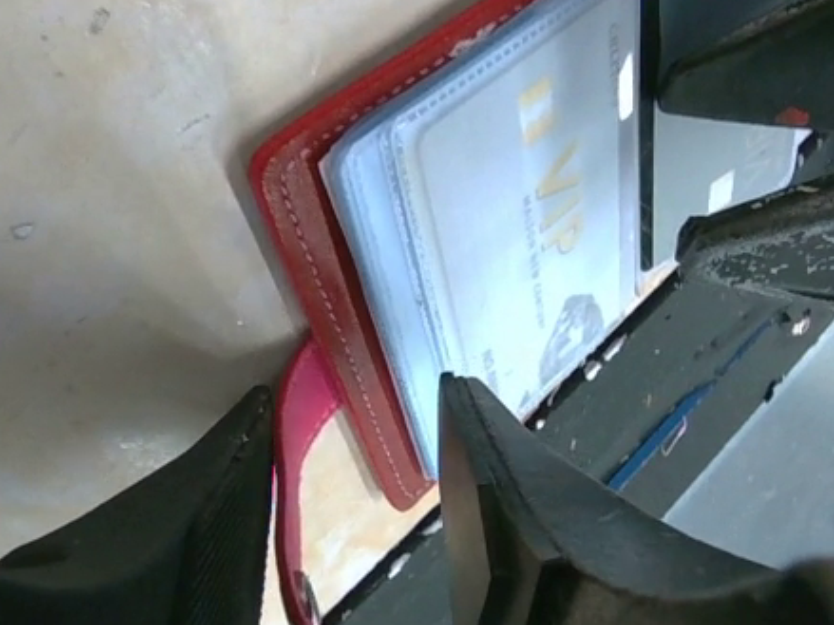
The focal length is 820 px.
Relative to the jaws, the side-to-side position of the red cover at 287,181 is 0.012 m left.
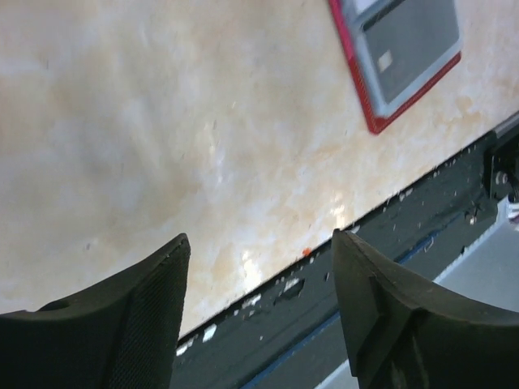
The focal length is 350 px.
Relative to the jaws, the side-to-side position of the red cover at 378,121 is 0.078 m right.
